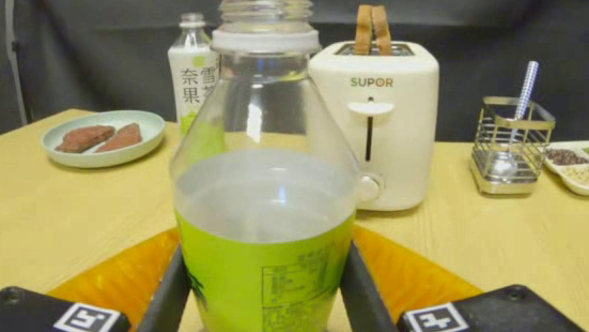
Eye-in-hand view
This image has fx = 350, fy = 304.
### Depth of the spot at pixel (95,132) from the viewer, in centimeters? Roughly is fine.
approximately 50 centimeters

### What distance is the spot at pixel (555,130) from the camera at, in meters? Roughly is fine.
approximately 0.56 meters

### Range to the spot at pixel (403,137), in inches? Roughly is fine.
approximately 12 inches

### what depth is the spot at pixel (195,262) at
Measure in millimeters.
approximately 114 millimeters

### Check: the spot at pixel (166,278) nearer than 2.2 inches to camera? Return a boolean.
false

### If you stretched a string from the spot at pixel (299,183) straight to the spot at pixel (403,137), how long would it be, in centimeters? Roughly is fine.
approximately 23 centimeters

